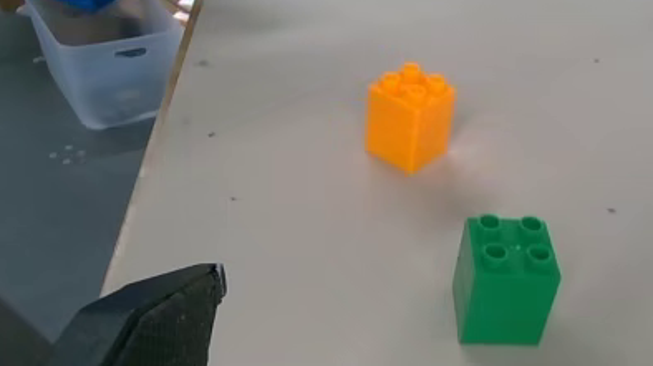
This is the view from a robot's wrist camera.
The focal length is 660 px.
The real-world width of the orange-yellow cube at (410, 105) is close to 4.0 cm.
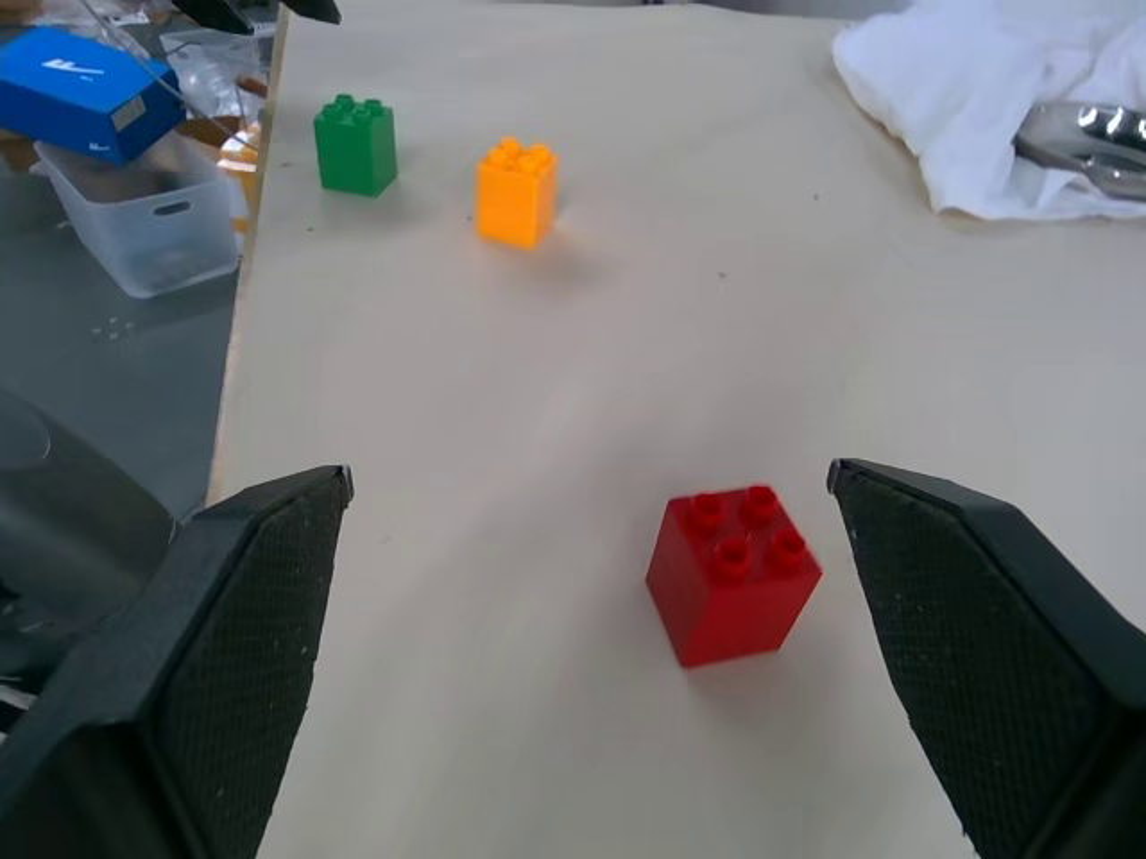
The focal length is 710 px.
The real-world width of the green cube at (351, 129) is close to 3.8 cm.
